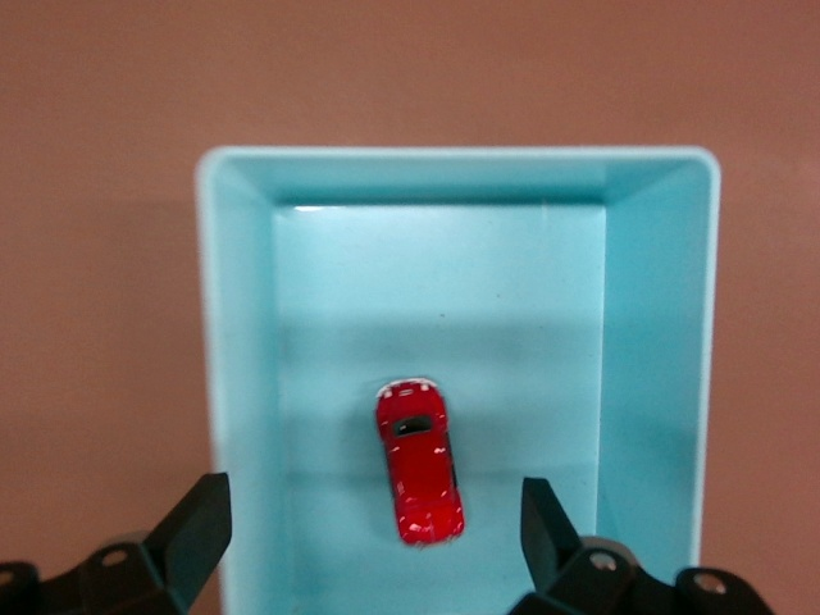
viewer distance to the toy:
0.29 metres.
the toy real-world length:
0.10 metres.
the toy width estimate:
0.04 metres.
